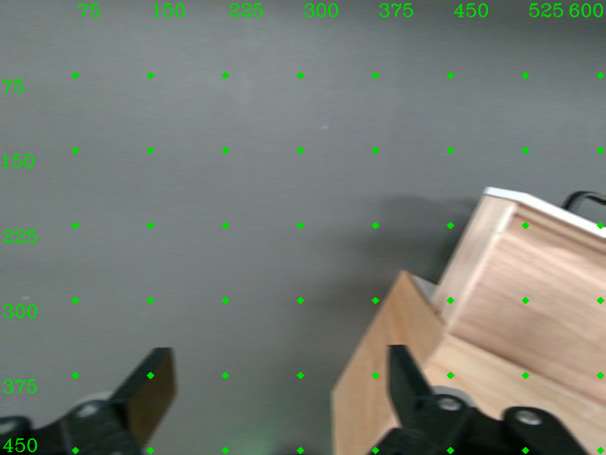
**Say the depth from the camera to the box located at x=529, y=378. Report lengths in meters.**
0.385 metres

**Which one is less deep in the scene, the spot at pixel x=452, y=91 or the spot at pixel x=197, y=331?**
The spot at pixel x=452, y=91

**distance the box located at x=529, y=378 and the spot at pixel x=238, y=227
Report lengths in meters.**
0.430 metres

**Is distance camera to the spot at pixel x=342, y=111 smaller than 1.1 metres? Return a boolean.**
True

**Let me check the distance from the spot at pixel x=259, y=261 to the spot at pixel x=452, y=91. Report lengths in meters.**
0.384 metres

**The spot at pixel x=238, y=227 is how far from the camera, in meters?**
0.584 metres

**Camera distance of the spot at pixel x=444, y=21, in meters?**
0.498 metres

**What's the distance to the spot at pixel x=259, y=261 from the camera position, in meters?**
0.596 metres

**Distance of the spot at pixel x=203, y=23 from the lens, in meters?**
0.513 metres

